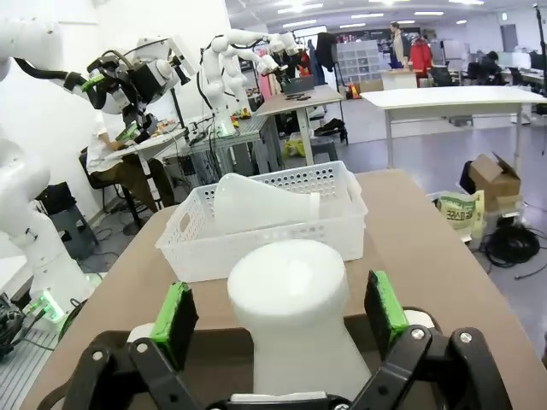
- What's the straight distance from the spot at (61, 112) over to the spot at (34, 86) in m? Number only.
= 0.5
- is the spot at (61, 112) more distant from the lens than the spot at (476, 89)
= yes
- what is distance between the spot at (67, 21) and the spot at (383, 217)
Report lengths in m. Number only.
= 4.1
